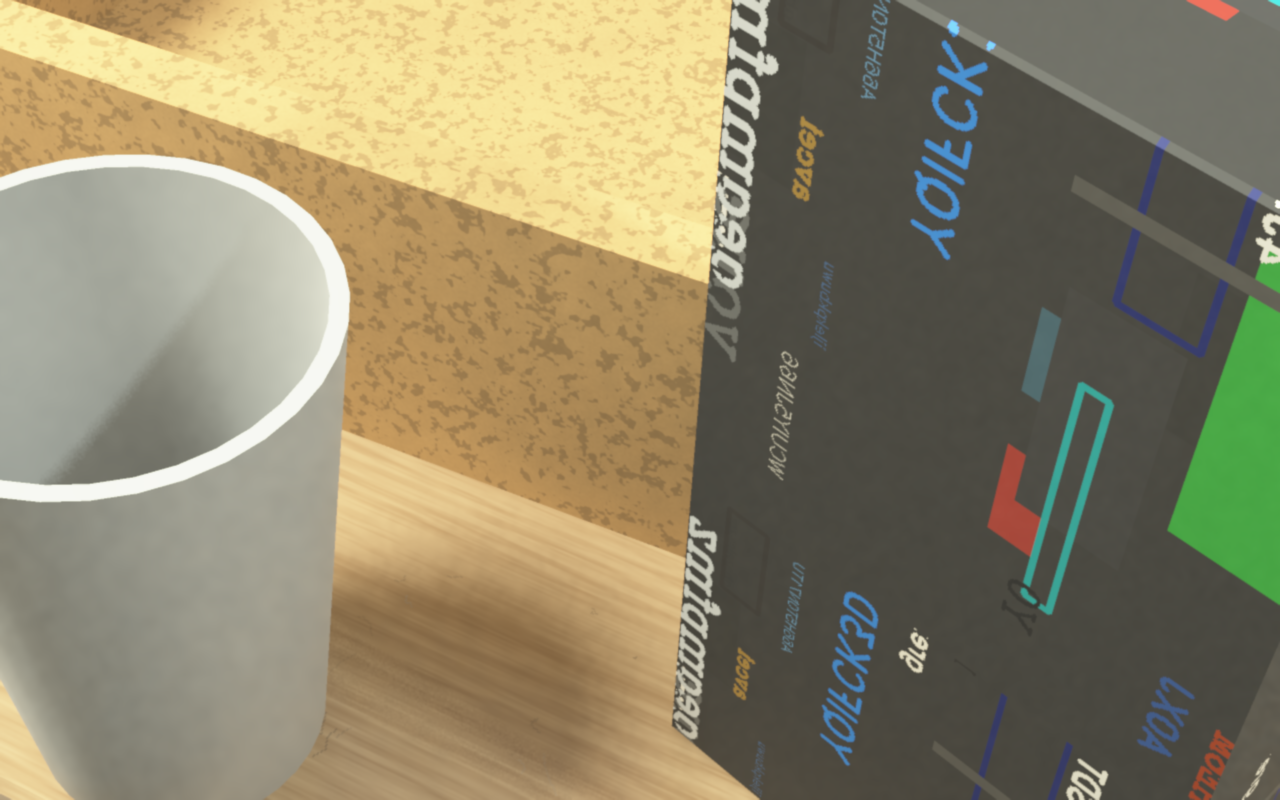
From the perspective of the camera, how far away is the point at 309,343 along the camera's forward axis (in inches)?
12.85

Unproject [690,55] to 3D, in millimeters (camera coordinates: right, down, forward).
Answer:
(13, -89, 515)

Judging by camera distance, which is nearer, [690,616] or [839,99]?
[839,99]

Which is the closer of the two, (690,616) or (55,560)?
(55,560)

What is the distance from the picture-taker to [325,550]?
32.8 centimetres

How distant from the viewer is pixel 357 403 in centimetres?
41.5

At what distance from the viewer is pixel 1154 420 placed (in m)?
0.240

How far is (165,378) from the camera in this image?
35.2cm

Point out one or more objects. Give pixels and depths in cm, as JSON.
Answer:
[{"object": "cup", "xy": [201, 555], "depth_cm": 29.3}]

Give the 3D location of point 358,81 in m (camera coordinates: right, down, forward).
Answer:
(-0.071, -0.080, 0.502)

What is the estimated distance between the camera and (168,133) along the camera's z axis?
0.383 metres

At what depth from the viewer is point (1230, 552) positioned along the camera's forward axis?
24.2cm

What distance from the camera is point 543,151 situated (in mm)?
485

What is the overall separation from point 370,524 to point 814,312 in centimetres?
15.5

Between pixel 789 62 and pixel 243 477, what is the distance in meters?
0.098

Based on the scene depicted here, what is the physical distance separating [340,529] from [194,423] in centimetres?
5.4

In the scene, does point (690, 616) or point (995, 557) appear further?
point (690, 616)

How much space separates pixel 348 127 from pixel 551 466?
7.9cm
